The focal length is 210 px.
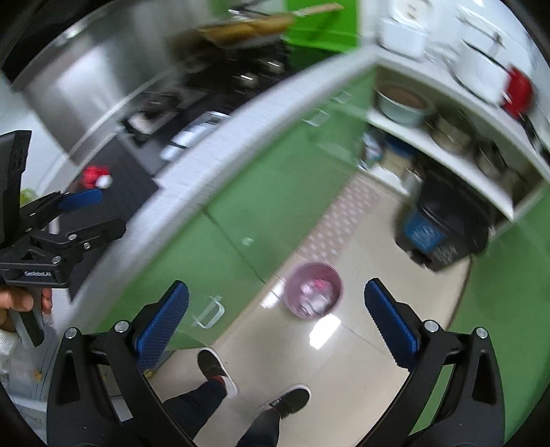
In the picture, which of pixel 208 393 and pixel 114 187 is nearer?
pixel 114 187

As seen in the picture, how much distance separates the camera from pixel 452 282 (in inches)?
32.20

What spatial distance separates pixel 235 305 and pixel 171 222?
0.590 meters

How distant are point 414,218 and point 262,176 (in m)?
0.711

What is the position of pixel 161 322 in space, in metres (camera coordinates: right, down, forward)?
(-0.049, 0.043, 0.075)

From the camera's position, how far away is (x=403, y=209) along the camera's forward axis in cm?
107.7

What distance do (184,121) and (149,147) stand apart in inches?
3.86

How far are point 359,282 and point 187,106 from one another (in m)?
0.985

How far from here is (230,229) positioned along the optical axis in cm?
46.5

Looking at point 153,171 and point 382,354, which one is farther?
point 382,354

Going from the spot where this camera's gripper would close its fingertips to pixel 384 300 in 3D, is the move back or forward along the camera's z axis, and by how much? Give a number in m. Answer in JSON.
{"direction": "back", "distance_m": 0.044}

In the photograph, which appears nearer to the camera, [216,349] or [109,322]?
[109,322]

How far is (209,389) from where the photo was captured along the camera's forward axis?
626mm

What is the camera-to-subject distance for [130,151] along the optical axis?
0.403 meters

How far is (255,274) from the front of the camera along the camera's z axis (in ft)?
2.512

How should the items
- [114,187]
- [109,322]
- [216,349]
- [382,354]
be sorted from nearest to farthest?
1. [109,322]
2. [114,187]
3. [382,354]
4. [216,349]

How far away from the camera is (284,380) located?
75.9cm

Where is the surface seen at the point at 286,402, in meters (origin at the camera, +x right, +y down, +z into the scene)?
(0.050, 0.778, 0.668)

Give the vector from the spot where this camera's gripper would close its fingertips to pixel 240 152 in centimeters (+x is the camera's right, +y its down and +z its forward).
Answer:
(-5.8, -15.4, 20.9)

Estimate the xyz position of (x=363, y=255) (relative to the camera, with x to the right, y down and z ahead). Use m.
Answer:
(0.451, 0.163, 0.995)

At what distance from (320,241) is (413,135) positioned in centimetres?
71.9

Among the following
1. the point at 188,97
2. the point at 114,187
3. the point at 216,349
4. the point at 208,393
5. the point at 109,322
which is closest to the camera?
the point at 109,322

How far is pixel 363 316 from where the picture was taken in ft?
2.792

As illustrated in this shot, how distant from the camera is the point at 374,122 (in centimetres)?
85.0

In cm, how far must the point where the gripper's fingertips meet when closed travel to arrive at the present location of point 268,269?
73.7

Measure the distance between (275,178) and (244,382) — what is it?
90.5 centimetres

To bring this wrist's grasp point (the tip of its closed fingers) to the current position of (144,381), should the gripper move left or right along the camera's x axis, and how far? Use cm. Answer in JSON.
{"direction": "left", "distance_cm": 4.0}
